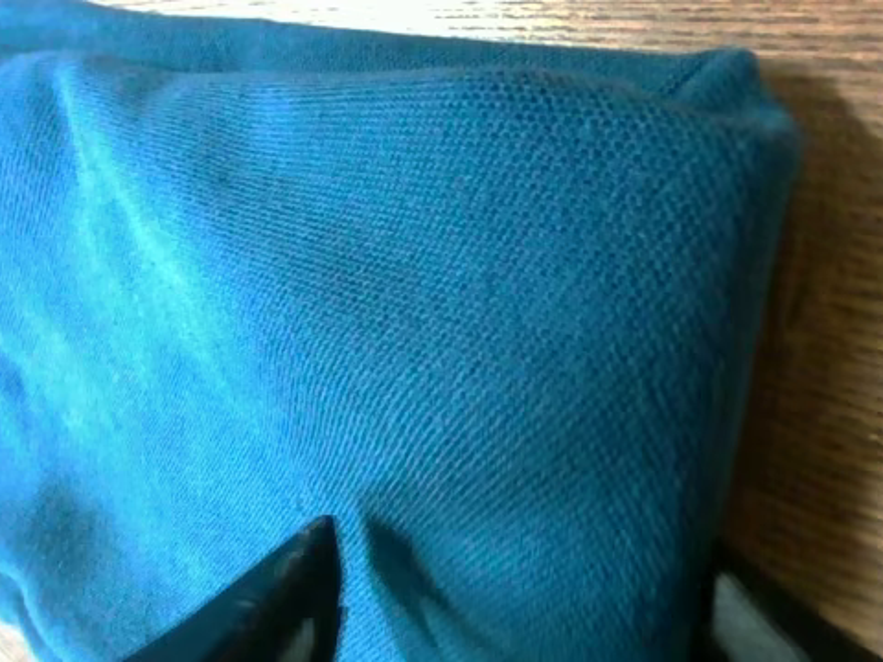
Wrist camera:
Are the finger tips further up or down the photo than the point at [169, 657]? Up.
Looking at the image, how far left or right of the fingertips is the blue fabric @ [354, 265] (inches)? 1.0 in left.
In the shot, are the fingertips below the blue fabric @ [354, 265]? Yes.
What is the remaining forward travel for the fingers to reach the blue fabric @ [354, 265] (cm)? 1.4 cm.
